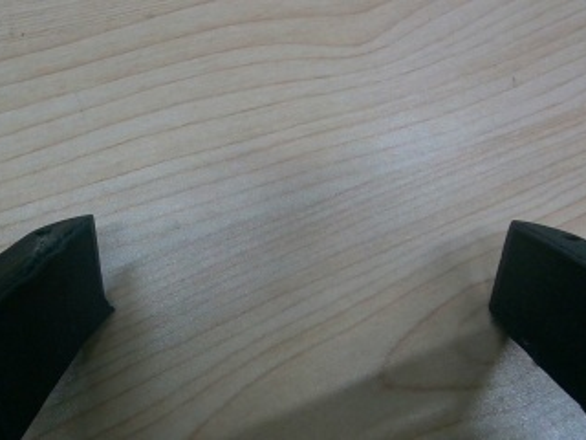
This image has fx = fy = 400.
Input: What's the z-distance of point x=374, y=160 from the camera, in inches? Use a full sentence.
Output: The camera is separated from point x=374, y=160 by 4.6 in.
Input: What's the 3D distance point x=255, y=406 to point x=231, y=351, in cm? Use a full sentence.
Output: The distance separating point x=255, y=406 and point x=231, y=351 is roughly 1.3 cm.
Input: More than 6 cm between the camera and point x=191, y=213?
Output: Yes.
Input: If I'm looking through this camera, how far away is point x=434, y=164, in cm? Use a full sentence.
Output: The depth of point x=434, y=164 is 11.6 cm.
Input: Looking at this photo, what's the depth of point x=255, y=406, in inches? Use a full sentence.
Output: The estimated depth of point x=255, y=406 from the camera is 3.4 in.
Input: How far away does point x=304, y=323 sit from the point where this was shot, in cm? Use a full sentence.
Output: The distance between the lens and point x=304, y=323 is 9.5 cm.
